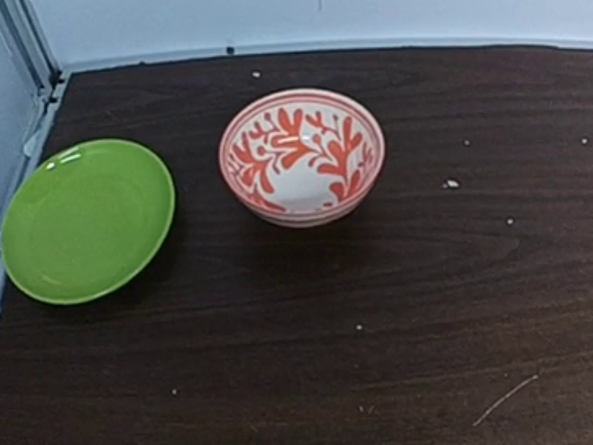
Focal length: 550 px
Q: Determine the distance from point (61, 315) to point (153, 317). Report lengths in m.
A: Approx. 0.076 m.
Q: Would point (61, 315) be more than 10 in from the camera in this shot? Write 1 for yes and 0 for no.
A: 1
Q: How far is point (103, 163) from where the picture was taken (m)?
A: Approx. 0.447 m.
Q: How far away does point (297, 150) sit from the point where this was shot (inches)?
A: Approx. 16.8 in.
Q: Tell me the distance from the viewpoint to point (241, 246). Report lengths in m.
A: Approx. 0.405 m.
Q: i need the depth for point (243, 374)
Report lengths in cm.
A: Approx. 35.0 cm.
